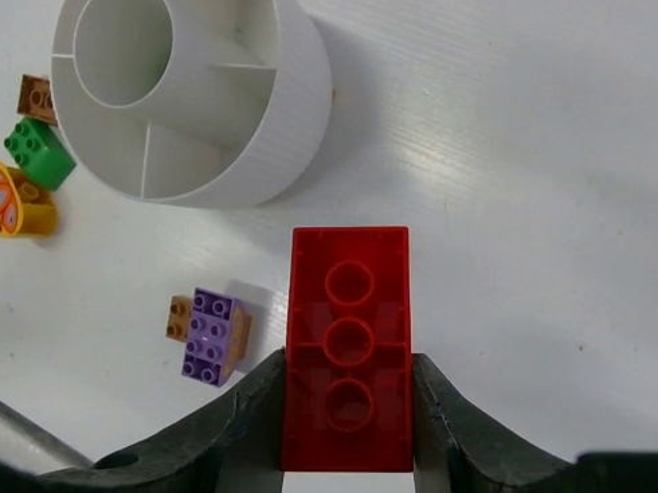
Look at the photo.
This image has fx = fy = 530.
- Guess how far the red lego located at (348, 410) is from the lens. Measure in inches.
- 5.1 inches
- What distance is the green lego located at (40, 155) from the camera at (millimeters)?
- 404 millimeters
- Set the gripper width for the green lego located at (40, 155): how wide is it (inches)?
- 1.4 inches
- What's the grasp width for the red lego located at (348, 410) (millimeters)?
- 31 millimeters
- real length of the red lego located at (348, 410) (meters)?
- 0.062 meters
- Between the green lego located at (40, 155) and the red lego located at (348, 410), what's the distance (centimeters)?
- 39.6 centimeters
